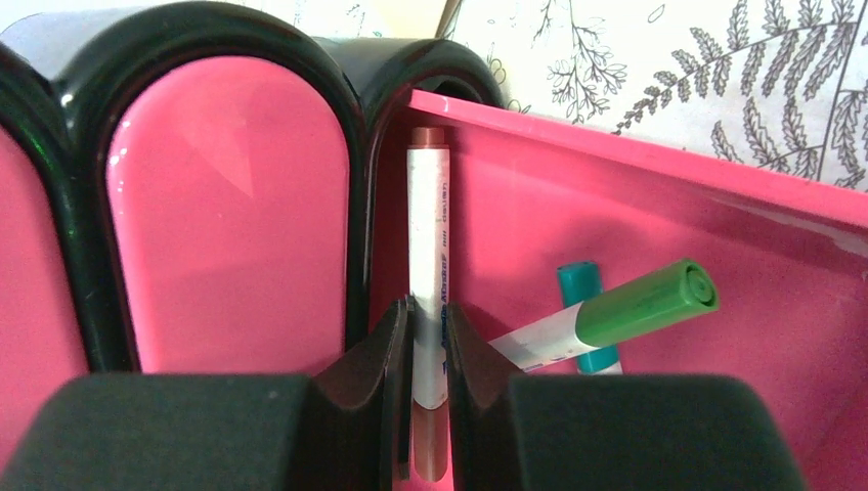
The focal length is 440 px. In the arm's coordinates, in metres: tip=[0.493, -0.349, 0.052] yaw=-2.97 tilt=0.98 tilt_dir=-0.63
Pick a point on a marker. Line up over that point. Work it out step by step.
Marker: at (670, 296)
Where the gripper would land: (429, 305)
Gap right in the image ≈ 0.075 m
Gap up in the image ≈ 0.023 m
Image right, in the arm's axes = (cos(yaw), sin(yaw)) = (cos(-2.97), sin(-2.97)) = (-0.985, -0.171)
Image up, in the arm's axes = (-sin(yaw), cos(yaw)) = (0.171, -0.985)
Move = gap right * image right + gap up * image up = 0.075 * (-0.985, -0.171) + 0.023 * (0.171, -0.985) = (-0.070, -0.035) m
New position = tip + move = (0.493, -0.349) + (-0.070, -0.035) = (0.423, -0.384) m
Distance to move = sqrt((-0.070)^2 + (-0.035)^2) = 0.078 m
Lined up before moving (within 0.02 m)? 0.078 >= 0.02, so no
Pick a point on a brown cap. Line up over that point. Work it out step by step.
Brown cap: at (429, 137)
Where the gripper would land: (429, 305)
Gap right in the image ≈ 0.003 m
Gap up in the image ≈ 0.055 m
Image right, in the arm's axes = (cos(yaw), sin(yaw)) = (cos(-2.97), sin(-2.97)) = (-0.985, -0.171)
Image up, in the arm's axes = (-sin(yaw), cos(yaw)) = (0.171, -0.985)
Move = gap right * image right + gap up * image up = 0.003 * (-0.985, -0.171) + 0.055 * (0.171, -0.985) = (0.006, -0.055) m
New position = tip + move = (0.493, -0.349) + (0.006, -0.055) = (0.499, -0.404) m
Distance to move = sqrt(0.006^2 + (-0.055)^2) = 0.055 m
Lined up before moving (within 0.02 m)? 0.055 >= 0.02, so no
